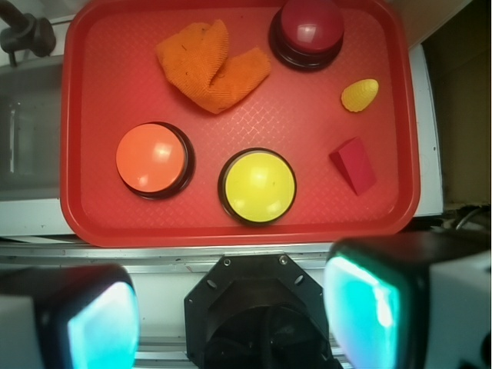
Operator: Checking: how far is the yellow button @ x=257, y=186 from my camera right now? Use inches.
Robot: 9.9 in or so.
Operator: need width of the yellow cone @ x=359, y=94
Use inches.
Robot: It's about 1.2 in across.
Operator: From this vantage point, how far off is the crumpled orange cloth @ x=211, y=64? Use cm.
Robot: Looks like 23.7 cm.
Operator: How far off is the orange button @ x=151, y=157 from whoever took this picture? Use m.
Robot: I'd estimate 0.249 m.
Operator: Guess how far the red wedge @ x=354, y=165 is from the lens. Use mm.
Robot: Roughly 278 mm from the viewpoint.
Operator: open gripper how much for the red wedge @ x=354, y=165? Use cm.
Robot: That'd be about 3.5 cm.
